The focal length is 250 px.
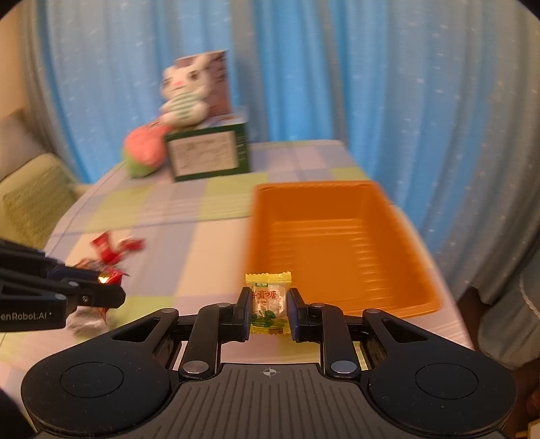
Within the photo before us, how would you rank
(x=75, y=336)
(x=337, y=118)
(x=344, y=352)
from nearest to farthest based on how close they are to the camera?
1. (x=344, y=352)
2. (x=75, y=336)
3. (x=337, y=118)

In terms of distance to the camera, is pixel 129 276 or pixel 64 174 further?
pixel 64 174

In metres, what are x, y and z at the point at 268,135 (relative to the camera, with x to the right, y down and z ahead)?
(-0.002, -0.330, 0.811)

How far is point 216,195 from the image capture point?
0.533m

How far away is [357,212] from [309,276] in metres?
0.161

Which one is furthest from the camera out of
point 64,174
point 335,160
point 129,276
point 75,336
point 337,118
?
point 64,174

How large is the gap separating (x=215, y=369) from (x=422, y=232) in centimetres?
117.3

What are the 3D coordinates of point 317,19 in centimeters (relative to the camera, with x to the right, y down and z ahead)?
(14.6, -64.7, 55.2)

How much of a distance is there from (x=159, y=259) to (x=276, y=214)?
0.702 ft

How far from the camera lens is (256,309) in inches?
5.24

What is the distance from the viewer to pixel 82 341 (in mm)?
269

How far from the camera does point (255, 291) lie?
140 millimetres

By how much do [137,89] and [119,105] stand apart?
0.566ft

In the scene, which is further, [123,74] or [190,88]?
[123,74]

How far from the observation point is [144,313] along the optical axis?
312mm

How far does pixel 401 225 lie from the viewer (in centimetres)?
31.5

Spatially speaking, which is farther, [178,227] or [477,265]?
[477,265]

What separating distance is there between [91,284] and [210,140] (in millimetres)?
482

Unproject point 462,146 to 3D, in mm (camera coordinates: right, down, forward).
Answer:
(704, -320, 681)

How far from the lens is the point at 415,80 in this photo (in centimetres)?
58.2

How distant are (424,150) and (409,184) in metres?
0.139

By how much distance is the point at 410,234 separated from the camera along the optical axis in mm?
395

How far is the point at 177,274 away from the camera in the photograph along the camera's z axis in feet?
1.204
